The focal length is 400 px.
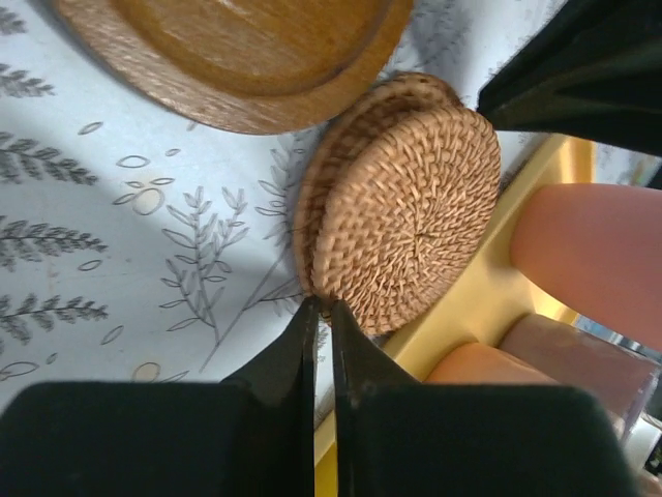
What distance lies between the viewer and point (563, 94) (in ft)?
0.419

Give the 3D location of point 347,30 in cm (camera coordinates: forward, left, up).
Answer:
(11.5, -0.4, 6.5)

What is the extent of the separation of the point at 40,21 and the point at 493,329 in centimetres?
28.7

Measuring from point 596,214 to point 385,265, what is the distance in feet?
0.462

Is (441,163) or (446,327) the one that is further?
(446,327)

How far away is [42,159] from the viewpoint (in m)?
0.089

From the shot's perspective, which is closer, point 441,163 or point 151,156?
point 151,156

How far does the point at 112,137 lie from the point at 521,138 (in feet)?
0.658

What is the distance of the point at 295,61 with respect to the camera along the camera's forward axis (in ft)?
0.357

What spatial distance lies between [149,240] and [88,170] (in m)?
0.024

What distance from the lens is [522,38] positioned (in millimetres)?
186

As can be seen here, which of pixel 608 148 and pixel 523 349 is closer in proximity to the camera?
pixel 523 349

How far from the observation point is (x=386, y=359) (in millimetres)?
88

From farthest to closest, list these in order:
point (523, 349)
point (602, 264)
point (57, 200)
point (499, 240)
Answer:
point (523, 349) → point (499, 240) → point (602, 264) → point (57, 200)

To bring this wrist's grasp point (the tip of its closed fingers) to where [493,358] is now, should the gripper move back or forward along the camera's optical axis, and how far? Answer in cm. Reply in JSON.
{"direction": "forward", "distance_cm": 9.0}

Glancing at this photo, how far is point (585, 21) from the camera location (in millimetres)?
115

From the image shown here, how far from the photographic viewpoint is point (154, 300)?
0.388 ft

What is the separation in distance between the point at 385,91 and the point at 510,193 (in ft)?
0.380

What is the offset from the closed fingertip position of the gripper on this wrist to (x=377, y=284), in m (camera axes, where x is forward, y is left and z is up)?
(0.007, -0.021, 0.007)

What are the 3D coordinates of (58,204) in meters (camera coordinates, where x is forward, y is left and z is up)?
(0.094, 0.065, 0.012)

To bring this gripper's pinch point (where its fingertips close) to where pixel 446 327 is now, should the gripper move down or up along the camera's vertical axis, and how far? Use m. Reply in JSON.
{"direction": "down", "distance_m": 0.025}

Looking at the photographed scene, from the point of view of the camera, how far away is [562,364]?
26.3 centimetres

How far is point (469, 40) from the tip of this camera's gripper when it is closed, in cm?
12.2

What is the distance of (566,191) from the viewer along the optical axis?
9.29 inches

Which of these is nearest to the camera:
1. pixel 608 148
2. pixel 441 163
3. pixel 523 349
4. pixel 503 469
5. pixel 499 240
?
pixel 503 469

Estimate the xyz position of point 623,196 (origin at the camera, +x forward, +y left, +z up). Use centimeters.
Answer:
(21.7, -15.8, 3.2)

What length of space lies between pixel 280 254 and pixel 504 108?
0.095m
